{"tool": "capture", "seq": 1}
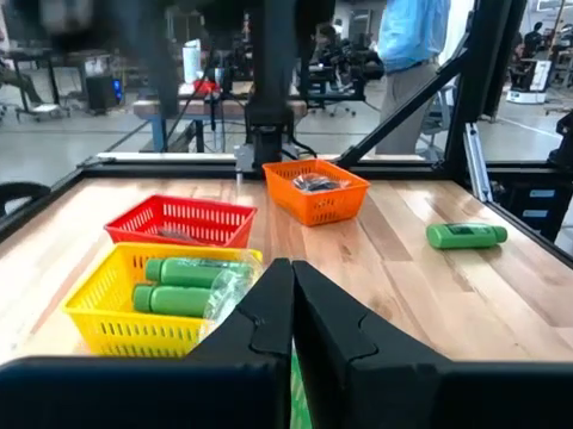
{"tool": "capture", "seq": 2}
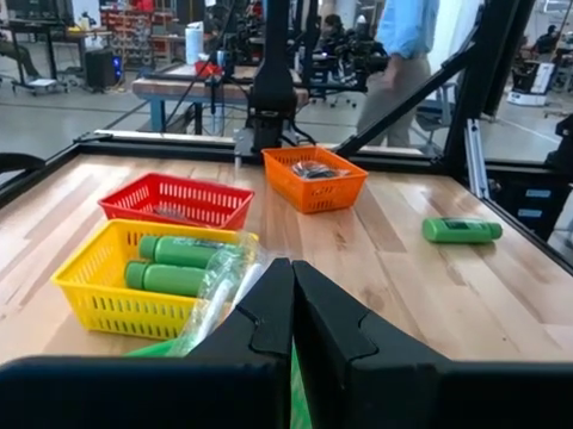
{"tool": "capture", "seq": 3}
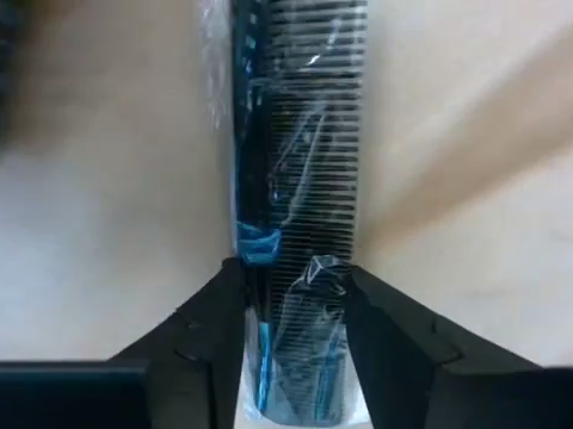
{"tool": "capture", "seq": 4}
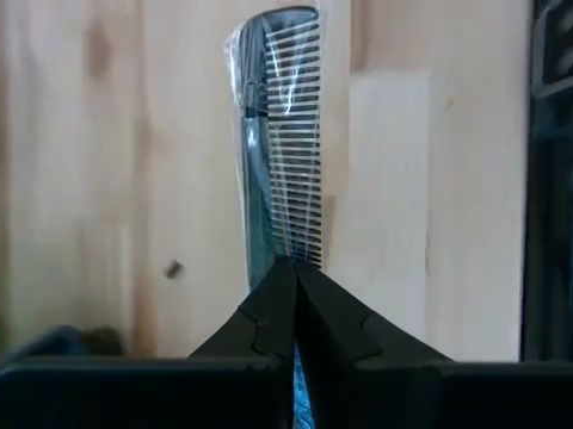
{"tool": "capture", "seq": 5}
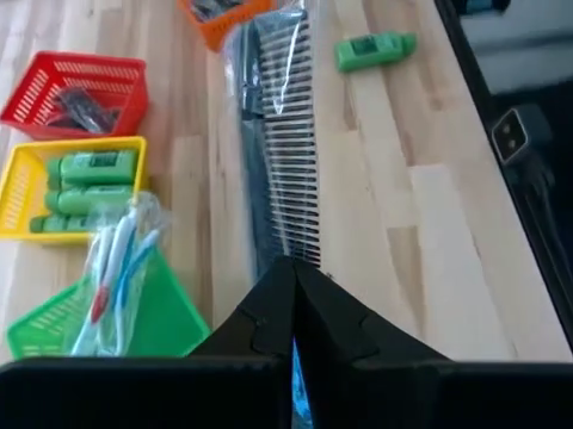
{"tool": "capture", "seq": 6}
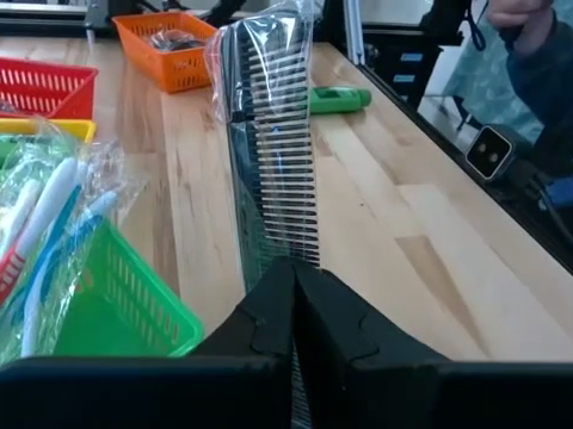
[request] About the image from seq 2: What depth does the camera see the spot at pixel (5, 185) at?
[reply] It's about 62.3 centimeters away.
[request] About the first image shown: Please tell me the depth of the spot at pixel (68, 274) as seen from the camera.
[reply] Close to 50.7 centimeters.
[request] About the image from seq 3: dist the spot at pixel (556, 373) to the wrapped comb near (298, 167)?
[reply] They're about 6.9 centimeters apart.
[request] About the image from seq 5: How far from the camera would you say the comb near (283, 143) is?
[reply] I'd say 11.0 centimeters.
